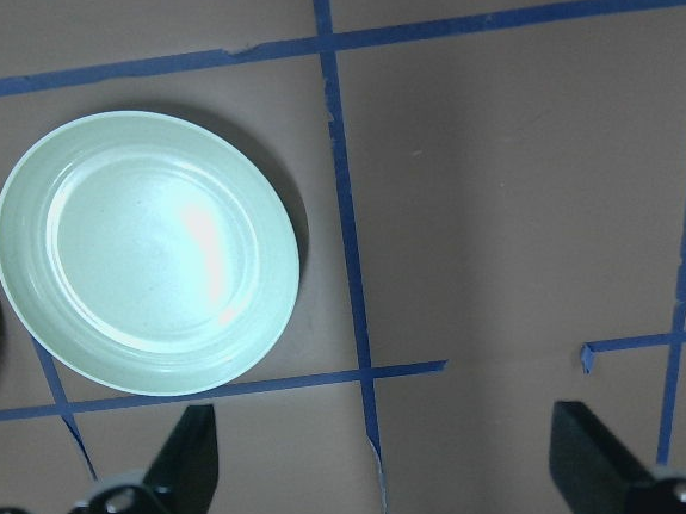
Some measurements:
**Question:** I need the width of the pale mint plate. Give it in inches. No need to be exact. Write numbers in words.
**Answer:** Eight inches

